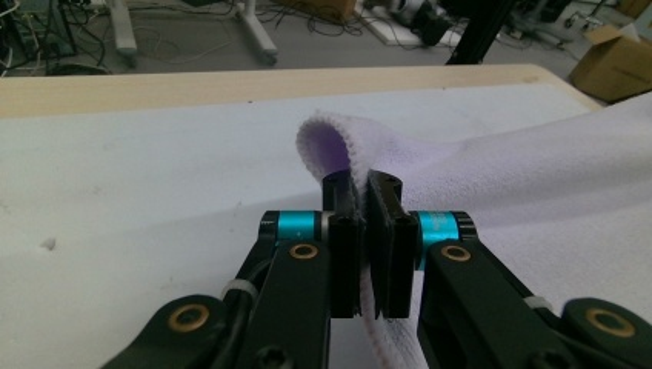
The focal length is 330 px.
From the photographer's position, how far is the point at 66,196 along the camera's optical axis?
0.163 metres

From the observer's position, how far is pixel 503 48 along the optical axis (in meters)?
2.429

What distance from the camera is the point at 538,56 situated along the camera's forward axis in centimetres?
249.8

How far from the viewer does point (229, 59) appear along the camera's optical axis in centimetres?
150.6

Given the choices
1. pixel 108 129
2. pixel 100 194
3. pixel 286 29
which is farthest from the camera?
pixel 286 29

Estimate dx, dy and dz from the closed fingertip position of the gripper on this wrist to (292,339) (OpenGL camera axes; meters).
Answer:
(-0.015, -0.016, 0.064)

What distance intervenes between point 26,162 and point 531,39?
3409mm

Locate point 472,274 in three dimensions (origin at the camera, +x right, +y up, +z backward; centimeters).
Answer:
(2.8, -1.7, -6.4)

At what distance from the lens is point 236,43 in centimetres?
160.7

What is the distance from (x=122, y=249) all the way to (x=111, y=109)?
10.8 centimetres

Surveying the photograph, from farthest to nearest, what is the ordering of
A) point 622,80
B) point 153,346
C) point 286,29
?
point 622,80, point 286,29, point 153,346

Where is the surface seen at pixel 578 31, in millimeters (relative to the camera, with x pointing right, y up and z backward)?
(2293, 1390, -3005)

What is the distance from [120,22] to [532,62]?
2546 mm

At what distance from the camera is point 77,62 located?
1.233 meters

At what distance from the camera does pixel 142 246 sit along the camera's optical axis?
0.154 m

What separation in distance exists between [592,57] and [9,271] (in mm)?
2914

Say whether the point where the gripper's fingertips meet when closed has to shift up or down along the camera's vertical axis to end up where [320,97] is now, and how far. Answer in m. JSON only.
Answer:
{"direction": "up", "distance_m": 0.079}

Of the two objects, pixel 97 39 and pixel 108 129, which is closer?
pixel 108 129

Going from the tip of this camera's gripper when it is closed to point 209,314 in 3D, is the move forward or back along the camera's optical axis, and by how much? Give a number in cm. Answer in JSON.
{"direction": "back", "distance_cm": 5.8}

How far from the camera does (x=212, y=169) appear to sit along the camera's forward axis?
0.643ft

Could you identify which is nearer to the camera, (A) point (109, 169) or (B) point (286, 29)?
(A) point (109, 169)

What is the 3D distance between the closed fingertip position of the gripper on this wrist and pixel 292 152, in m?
0.116

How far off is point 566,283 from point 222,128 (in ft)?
0.740

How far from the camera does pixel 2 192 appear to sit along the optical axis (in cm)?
15.6

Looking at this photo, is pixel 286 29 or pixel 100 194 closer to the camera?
pixel 100 194

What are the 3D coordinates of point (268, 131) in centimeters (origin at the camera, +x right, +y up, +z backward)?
(-4.0, 3.7, -23.1)

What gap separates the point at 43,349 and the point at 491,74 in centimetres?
50.0
